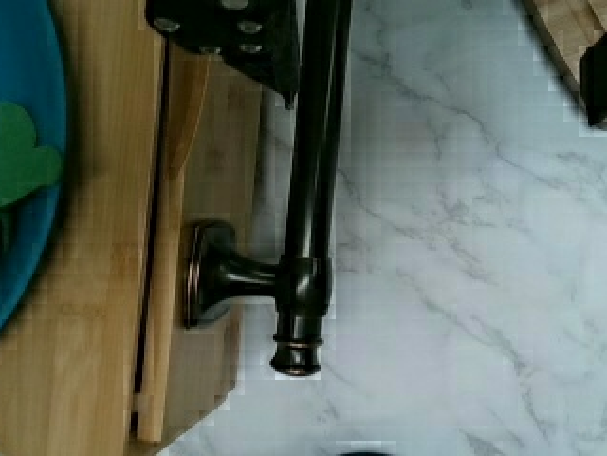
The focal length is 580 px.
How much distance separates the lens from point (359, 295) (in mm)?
363

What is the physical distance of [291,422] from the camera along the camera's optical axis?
374 millimetres

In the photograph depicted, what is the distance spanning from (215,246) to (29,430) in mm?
115

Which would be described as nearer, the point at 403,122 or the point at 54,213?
the point at 54,213

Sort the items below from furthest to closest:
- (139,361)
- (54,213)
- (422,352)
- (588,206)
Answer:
(422,352), (588,206), (139,361), (54,213)

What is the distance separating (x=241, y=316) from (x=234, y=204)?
8.5cm

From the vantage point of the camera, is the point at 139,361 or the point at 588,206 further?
the point at 588,206

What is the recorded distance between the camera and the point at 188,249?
0.269 metres

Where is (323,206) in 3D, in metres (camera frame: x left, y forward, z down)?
(-0.009, 0.275, -0.010)

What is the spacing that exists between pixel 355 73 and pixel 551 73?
0.113 metres

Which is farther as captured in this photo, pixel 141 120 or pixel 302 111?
pixel 302 111

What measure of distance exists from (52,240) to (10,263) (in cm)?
2.0

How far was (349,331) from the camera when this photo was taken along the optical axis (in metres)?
0.364

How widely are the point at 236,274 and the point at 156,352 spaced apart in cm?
4.9

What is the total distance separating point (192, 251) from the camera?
269 millimetres

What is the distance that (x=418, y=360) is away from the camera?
0.354 metres

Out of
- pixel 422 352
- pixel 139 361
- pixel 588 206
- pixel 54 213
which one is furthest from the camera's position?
pixel 422 352

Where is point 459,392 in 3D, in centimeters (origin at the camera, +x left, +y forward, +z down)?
(-9.3, 34.9, 9.8)

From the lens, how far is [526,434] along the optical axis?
13.37 inches

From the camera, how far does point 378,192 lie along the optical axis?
14.09 inches

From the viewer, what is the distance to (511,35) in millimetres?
336

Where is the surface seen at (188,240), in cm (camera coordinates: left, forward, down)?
(5.2, 26.8, 0.6)

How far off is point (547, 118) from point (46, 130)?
0.858 ft
